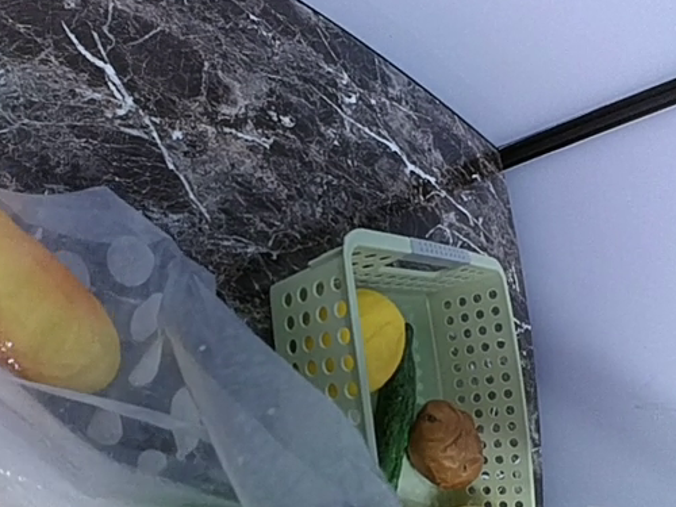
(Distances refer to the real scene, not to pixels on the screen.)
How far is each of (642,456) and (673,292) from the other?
24.0cm

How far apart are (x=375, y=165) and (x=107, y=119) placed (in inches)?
10.34

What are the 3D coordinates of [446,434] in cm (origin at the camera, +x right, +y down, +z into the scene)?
(8.5, 14.0, 33.5)

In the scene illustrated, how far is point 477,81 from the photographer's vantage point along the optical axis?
621mm

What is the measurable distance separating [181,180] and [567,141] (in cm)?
66.6

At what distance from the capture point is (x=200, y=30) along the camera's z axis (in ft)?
1.082

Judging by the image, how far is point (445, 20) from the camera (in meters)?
0.514

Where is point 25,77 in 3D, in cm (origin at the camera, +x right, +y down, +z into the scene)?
(-18.4, -10.7, 21.8)

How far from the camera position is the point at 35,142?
21.8 centimetres

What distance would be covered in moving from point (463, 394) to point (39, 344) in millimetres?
352

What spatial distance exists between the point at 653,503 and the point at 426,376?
1.486ft

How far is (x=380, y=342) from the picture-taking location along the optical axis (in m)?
0.285

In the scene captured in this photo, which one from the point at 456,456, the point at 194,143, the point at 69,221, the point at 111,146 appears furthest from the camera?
the point at 456,456

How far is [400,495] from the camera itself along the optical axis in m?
0.338

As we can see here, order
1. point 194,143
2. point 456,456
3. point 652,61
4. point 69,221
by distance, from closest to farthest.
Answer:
1. point 69,221
2. point 194,143
3. point 456,456
4. point 652,61

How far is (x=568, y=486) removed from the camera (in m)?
0.583

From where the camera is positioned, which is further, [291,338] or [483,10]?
[483,10]

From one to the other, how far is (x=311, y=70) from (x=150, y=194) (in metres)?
0.224

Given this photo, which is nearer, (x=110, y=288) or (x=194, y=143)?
(x=110, y=288)

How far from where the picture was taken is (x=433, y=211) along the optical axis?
0.506 meters

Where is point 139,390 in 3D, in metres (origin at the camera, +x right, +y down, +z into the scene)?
(-0.098, 0.067, 0.208)

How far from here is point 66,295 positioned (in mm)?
178

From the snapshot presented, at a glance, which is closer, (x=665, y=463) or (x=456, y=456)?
(x=456, y=456)
